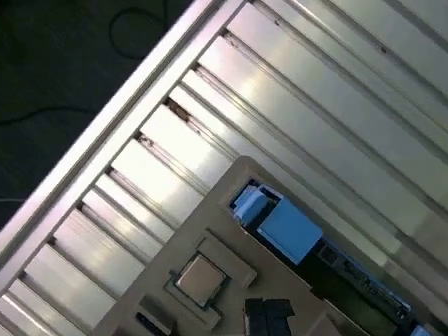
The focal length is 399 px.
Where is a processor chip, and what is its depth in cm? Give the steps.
Position in the image: (199, 275)
Opposite edges: (185, 268), (216, 293)
Size in pixels = √((216 - 185)² + (293 - 268)²) = 40 px
Real size ≈ 3.3 cm
Depth = focal length × real size / size in pixels = 399 × 3.3 / 40 = 32.9 cm
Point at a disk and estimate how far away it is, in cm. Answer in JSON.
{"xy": [354, 272], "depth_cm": 19.6}
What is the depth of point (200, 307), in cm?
33.0
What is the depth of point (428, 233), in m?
0.352
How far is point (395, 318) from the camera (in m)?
0.195
